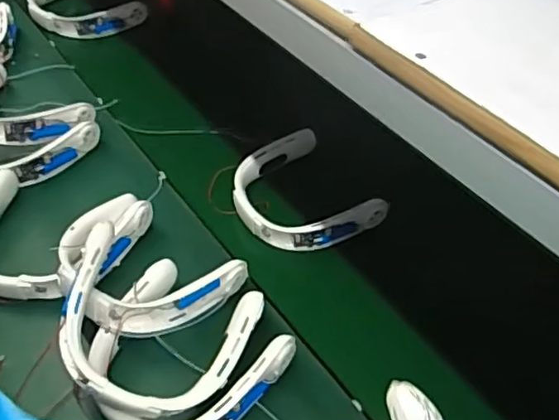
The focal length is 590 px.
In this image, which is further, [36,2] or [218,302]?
[36,2]

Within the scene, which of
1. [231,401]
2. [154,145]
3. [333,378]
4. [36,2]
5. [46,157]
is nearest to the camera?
[231,401]

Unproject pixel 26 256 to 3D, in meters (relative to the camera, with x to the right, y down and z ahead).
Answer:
(-0.347, 0.063, 0.820)

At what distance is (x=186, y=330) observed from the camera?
0.760m

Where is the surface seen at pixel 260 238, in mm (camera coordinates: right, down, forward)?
(-30, 43, 900)

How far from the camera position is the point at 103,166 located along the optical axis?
1.021 metres

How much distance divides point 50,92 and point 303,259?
25.53 inches

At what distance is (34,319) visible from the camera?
31.60 inches

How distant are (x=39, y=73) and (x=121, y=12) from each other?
9.06 inches

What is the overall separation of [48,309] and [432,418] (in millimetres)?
562

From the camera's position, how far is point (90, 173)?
3.294 ft

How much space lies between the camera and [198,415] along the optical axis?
66.0cm

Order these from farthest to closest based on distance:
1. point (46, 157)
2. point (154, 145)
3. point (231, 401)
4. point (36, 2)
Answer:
point (36, 2) → point (154, 145) → point (46, 157) → point (231, 401)

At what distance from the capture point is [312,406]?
72.0cm

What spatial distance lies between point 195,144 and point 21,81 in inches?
15.91

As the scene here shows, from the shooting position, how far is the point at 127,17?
1.299m

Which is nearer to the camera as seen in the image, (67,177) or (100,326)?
(100,326)

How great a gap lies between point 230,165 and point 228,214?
10.1 cm

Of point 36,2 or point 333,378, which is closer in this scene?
point 333,378

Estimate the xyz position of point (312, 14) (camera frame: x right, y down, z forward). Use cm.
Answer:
(2.6, -15.5, 46.6)

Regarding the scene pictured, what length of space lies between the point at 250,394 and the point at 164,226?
1.033 ft

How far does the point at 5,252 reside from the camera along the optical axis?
84.0cm

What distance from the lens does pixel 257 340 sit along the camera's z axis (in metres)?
0.729
